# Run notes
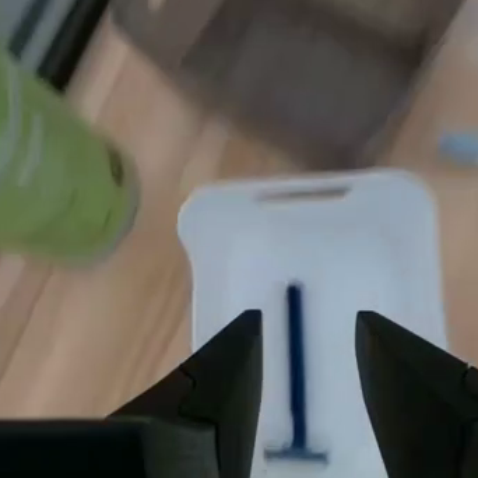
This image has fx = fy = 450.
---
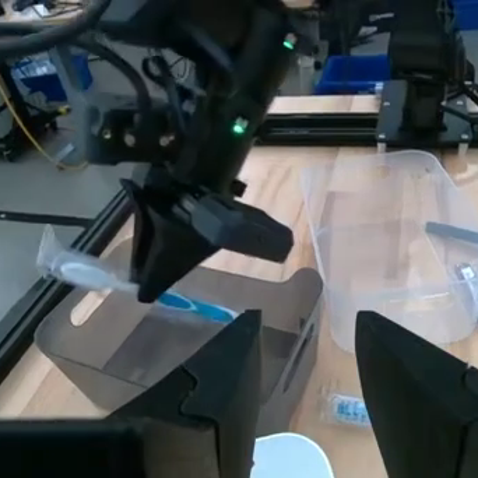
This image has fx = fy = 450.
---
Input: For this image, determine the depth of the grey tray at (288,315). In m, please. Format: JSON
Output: {"estimate_m": 0.393}
